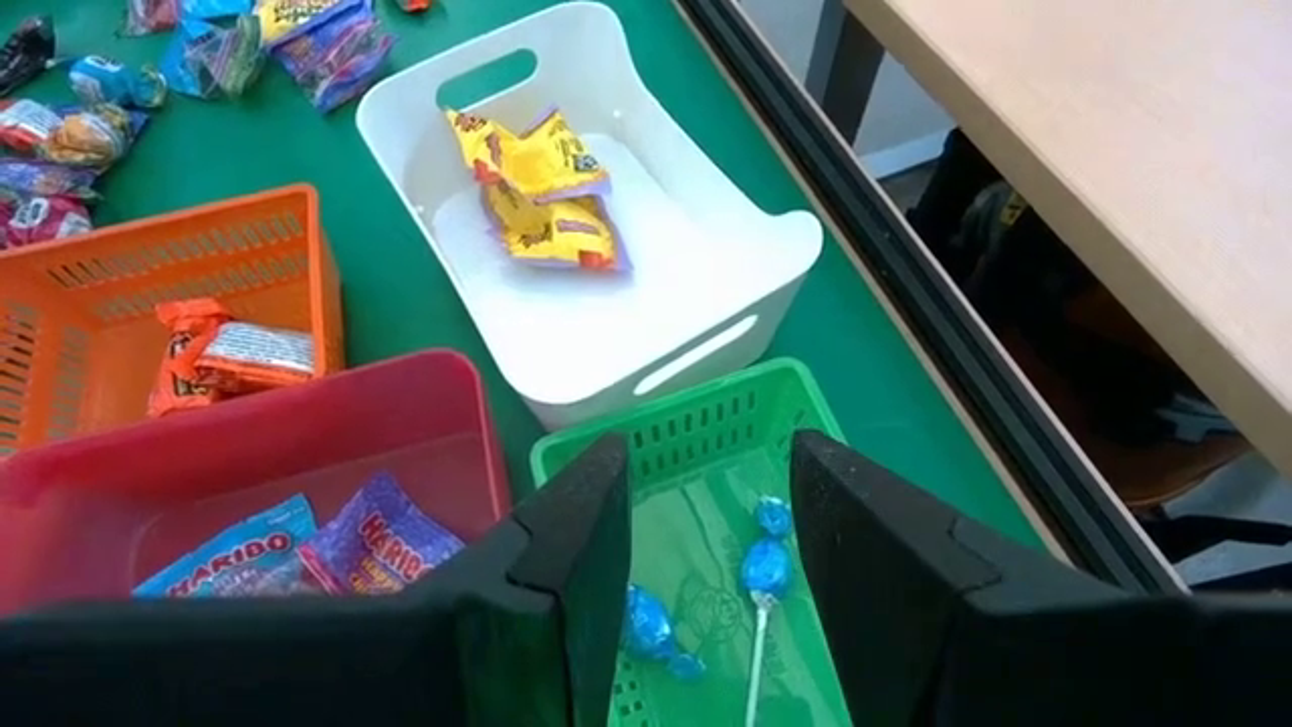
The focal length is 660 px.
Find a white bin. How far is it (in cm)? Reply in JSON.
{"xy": [602, 340], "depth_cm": 32.8}
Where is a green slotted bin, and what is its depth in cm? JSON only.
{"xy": [707, 435], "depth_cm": 27.9}
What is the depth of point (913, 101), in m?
1.323
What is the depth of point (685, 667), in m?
0.255
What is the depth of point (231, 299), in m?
0.346
